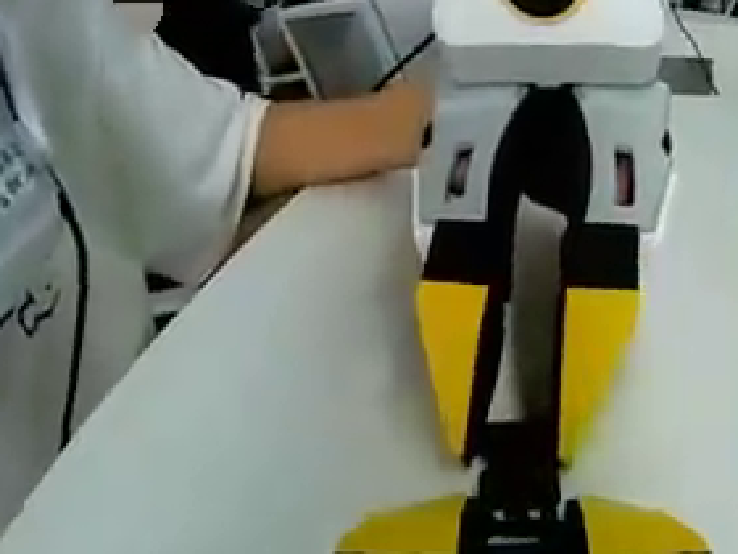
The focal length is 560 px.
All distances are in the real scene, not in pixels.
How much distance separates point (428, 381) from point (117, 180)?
0.283 m

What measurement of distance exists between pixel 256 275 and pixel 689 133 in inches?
14.91

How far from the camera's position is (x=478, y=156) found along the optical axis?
0.185 meters

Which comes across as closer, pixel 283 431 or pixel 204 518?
pixel 204 518

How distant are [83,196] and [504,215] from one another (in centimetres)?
30.5

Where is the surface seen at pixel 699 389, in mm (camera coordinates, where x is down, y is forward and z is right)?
(40, 162, 110)

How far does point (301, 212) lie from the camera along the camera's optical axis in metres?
0.380

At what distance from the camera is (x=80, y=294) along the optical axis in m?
0.325

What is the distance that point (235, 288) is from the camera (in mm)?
295

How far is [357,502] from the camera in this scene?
15.6 centimetres

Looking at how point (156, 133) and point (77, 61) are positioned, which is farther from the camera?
point (156, 133)

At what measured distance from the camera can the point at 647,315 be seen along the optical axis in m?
0.205

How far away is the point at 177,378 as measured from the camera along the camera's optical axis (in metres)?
0.231

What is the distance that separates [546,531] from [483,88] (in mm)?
151

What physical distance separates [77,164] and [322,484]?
0.293m

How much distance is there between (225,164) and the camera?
40.6cm

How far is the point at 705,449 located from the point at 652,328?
0.225 ft

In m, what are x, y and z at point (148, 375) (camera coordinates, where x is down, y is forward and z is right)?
(0.044, 0.237, -0.102)

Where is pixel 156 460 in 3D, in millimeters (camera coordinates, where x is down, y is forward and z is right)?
(65, 187, -81)

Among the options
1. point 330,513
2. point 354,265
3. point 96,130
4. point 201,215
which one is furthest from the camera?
point 201,215

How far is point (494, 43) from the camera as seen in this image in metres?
0.169

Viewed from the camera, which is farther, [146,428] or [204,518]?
[146,428]

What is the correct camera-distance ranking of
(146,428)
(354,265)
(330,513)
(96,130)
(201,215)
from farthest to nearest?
(201,215) → (96,130) → (354,265) → (146,428) → (330,513)
